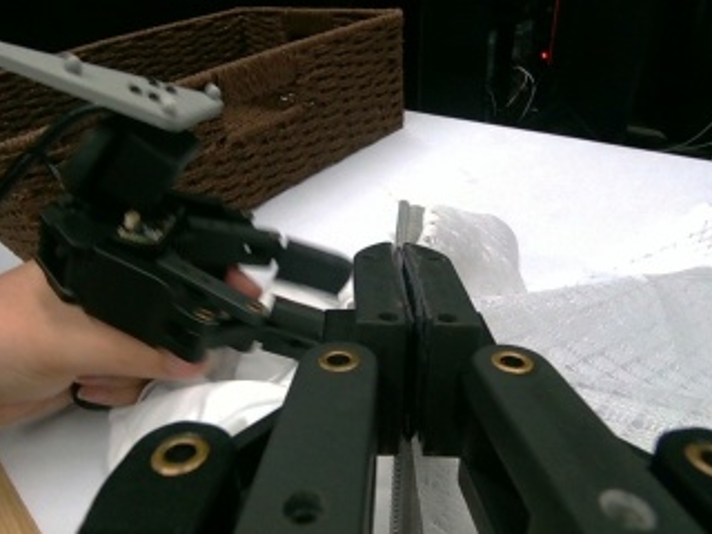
Query: Find the depth of the point at (455, 312). Answer in a sentence.
Result: I'd say 8.2 centimeters.
Query: Which of the point at (105, 78) and the point at (637, 506) is at the greater distance from the camera? Answer in a sentence.
Result: My answer is the point at (105, 78).
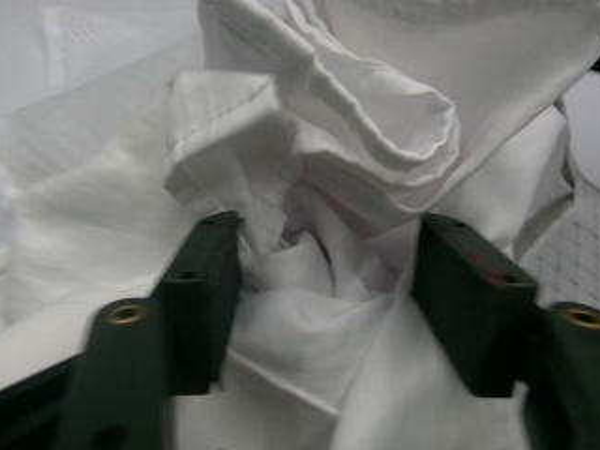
Query: Find the depth of the point at (585, 124). Answer in a sentence.
Result: I'd say 28.3 centimeters.
